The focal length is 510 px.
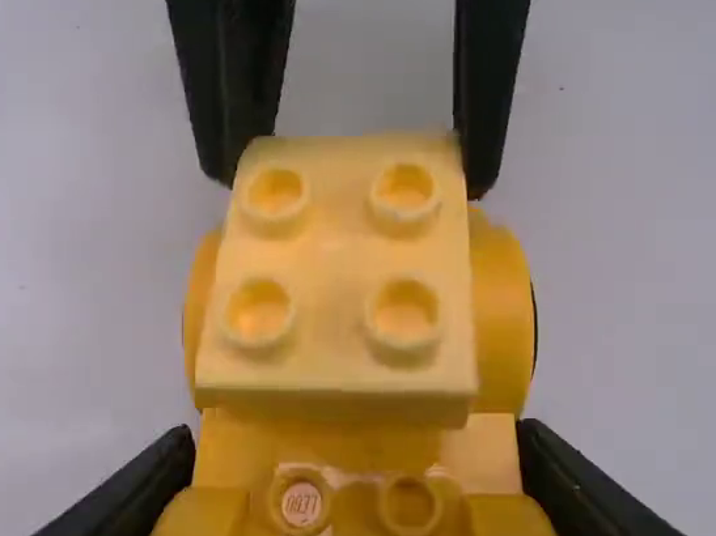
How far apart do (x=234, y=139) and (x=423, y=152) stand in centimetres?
2.8

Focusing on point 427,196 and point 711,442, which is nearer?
point 427,196

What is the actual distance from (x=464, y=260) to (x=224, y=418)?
4.9 cm

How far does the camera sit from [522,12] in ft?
0.208

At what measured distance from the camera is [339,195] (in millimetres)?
73

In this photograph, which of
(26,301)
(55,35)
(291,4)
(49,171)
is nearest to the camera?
(291,4)

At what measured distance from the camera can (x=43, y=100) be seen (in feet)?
0.511

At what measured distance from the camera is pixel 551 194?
13.7 centimetres

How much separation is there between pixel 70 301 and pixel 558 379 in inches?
4.49

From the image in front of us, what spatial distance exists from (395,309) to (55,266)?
0.099 m

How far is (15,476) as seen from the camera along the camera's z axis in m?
0.101

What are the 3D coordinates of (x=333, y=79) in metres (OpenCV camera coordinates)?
(-0.008, -0.059, 0.160)

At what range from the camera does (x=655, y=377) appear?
0.112m

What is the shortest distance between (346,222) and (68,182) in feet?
0.344

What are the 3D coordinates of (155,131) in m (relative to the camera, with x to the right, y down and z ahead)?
(-0.060, -0.040, 0.149)

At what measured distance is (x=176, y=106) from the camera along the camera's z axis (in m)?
0.154

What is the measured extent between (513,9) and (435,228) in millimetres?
29

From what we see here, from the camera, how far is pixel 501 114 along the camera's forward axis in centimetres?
6.9

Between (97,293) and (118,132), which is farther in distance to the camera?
(118,132)

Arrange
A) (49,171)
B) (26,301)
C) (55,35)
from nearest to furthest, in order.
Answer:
(26,301), (49,171), (55,35)

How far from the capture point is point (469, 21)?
0.064 m

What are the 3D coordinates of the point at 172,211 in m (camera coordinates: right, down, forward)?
(-0.049, -0.015, 0.134)
